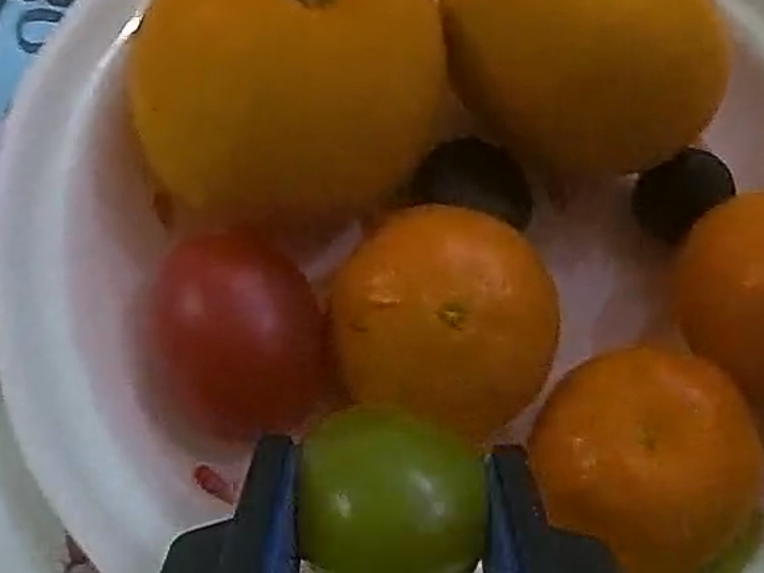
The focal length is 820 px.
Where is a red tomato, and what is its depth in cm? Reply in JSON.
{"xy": [236, 332], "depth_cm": 14.0}
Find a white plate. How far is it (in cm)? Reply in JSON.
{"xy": [62, 257], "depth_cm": 14.6}
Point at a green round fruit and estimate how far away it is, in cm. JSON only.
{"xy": [391, 510], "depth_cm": 10.5}
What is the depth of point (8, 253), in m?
0.139
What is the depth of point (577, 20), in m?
0.141
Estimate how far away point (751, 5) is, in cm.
18.3
